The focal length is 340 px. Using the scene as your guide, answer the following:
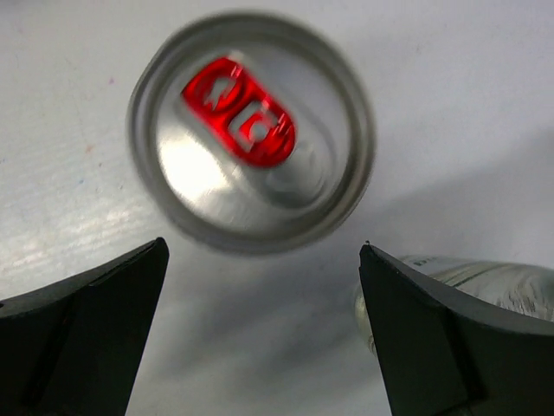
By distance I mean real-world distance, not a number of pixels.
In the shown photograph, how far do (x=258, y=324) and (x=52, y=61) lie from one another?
190 millimetres

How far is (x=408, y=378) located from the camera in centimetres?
9.5

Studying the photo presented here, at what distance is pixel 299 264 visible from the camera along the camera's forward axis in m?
0.205

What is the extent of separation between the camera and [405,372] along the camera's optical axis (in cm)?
9.7

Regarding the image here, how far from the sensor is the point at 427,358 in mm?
83

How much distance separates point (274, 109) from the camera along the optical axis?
19.7 centimetres

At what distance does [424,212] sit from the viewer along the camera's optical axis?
222 mm

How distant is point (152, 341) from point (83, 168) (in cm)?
10.4

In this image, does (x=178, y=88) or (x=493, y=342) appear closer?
(x=493, y=342)

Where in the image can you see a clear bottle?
(485,280)

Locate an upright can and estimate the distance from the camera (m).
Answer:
[251, 130], 0.195 m

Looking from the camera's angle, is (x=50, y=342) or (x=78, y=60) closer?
(x=50, y=342)

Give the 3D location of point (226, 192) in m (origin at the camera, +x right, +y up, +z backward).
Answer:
(-0.029, 0.010, -0.200)

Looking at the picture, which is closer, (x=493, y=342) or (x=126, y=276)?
(x=493, y=342)

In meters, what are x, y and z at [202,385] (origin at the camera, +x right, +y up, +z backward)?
(-0.041, -0.099, -0.190)

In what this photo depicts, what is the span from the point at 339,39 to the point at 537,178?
172mm

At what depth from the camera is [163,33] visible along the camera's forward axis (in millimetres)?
201

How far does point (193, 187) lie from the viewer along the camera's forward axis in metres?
0.197

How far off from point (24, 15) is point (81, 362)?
20.2cm
